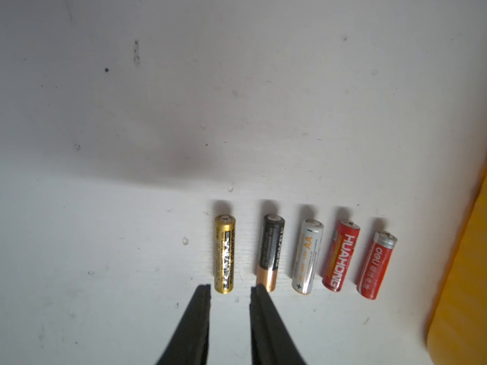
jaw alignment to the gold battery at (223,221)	left by 6 millimeters, up by 5 millimeters
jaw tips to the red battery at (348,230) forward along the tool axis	49 millimeters
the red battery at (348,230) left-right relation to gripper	right
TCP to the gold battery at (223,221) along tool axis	42 millimeters
